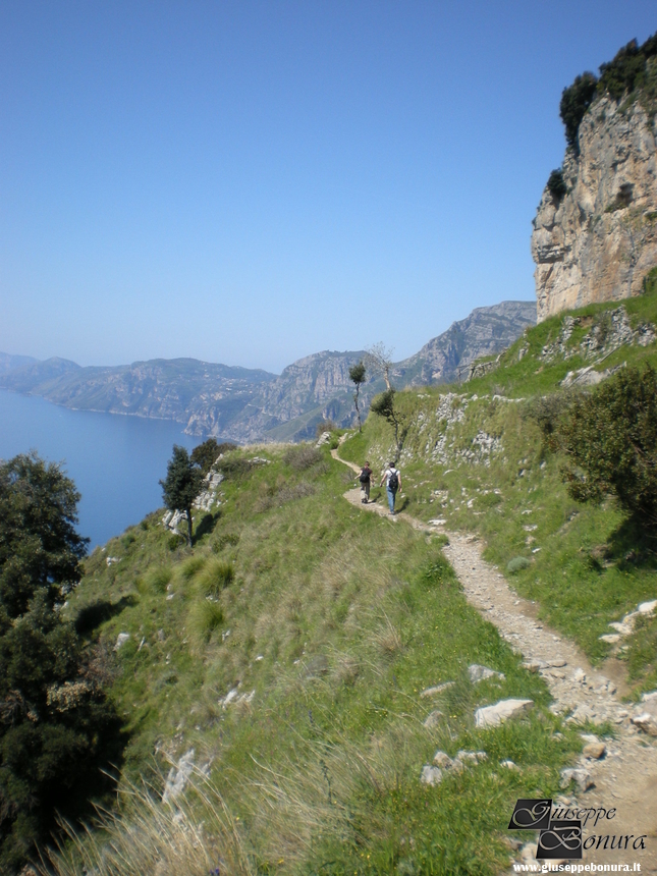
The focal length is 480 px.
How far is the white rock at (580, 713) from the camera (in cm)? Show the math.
Edges: (566, 719), (593, 719)
Physical span ≈ 28.9 cm
Apparent span = 593 - 566 = 27 px
Depth = focal length × physical span / apparent span = 480 × 28.9 / 27 = 513.8 cm
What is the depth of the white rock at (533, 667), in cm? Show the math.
Edges: (522, 666), (546, 662)
Physical span ≈ 34.3 cm
Apparent span = √((546 - 522)² + (666 - 662)²) = 24 px
Depth = focal length × physical span / apparent span = 480 × 34.3 / 24 = 686.0 cm
